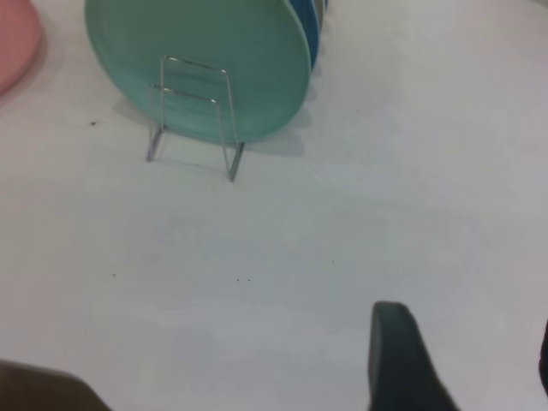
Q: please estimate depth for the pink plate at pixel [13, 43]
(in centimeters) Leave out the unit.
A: 57.3
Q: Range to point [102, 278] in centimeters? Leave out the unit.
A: 44.7
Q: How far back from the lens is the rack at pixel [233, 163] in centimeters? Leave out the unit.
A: 51.8
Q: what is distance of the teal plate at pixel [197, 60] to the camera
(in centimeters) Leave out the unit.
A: 46.1
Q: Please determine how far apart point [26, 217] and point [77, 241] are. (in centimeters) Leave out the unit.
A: 5.3
